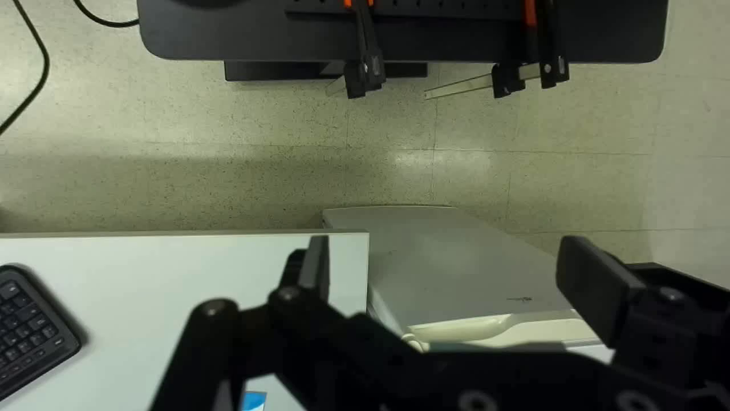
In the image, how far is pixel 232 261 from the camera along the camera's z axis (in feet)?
2.298

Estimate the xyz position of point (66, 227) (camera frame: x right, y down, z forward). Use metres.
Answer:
(-1.004, 0.067, 1.401)

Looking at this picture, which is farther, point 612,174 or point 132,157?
point 612,174

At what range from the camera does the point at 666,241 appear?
191.3 centimetres

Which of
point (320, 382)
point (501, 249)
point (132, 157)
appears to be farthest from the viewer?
point (132, 157)

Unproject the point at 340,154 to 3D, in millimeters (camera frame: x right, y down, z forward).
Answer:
(-97, -195, 1534)

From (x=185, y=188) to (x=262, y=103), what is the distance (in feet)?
1.309

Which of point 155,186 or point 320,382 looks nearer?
point 320,382

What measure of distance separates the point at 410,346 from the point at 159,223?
5.076 ft

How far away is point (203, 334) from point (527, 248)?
1079mm

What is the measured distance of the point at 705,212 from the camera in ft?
6.326

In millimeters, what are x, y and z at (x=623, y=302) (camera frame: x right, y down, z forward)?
(76, 28, 124)

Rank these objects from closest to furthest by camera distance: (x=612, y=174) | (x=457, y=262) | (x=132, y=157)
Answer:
(x=457, y=262) < (x=132, y=157) < (x=612, y=174)

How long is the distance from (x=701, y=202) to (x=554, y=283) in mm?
1604

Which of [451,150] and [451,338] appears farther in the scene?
[451,150]

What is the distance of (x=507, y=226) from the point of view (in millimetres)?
1724

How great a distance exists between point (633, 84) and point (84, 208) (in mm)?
2134

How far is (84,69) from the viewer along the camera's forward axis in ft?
4.359

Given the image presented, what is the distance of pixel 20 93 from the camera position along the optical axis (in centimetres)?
130.4

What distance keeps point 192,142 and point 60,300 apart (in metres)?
0.865

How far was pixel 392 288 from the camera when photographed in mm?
792

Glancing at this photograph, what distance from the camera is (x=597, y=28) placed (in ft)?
1.966

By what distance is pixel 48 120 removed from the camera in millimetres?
1336
